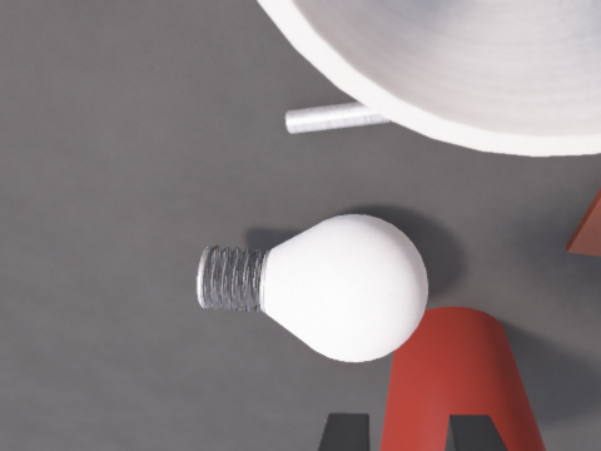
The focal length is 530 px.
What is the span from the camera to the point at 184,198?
0.743 ft

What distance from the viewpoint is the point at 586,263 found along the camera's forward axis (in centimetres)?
22.5

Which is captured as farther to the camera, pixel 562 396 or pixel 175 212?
pixel 562 396

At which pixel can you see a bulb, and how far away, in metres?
(327,286), 0.183 metres

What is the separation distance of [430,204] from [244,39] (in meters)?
0.096

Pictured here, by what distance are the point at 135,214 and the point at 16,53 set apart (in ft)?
0.253

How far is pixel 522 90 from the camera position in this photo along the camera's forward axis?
7.4cm

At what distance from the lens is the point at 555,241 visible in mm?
218

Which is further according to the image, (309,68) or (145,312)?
(145,312)

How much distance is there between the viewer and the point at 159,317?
0.291 meters

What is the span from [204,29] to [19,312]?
21.1 cm

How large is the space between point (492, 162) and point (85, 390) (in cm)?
30.1

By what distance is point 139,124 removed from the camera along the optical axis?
20.3cm

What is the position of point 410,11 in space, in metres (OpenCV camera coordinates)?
(0.018, -0.035, 0.086)

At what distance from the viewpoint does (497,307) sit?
252mm

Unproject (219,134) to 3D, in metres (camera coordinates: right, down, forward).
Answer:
(-0.030, -0.034, 0.201)

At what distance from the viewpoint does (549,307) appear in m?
0.248

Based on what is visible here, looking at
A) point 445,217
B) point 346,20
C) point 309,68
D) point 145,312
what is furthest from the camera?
point 145,312

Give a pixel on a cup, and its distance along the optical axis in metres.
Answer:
[456,381], 0.222 metres
